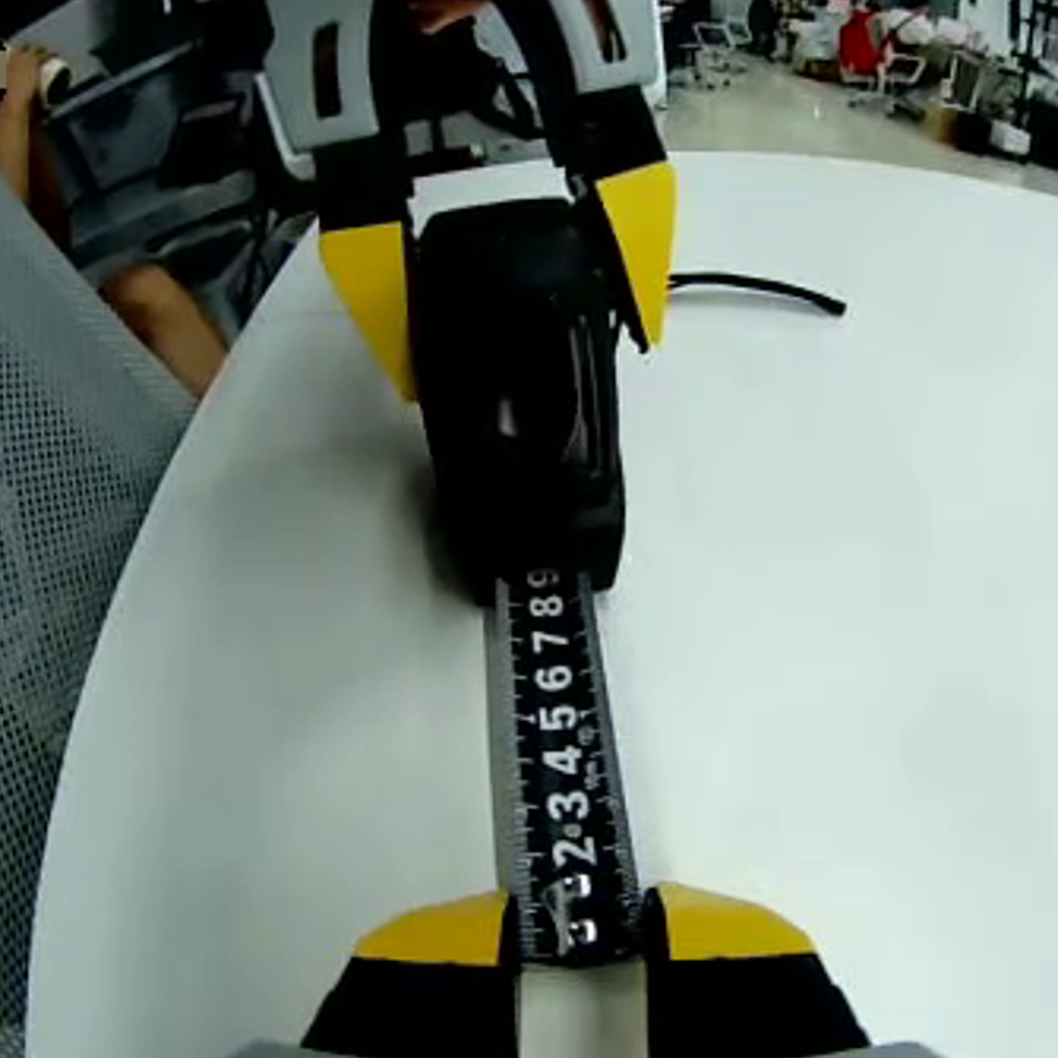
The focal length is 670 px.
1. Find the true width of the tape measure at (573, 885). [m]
The tape measure at (573, 885) has a width of 0.024 metres.
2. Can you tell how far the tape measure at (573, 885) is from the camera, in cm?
The distance between the lens and the tape measure at (573, 885) is 11.7 centimetres.
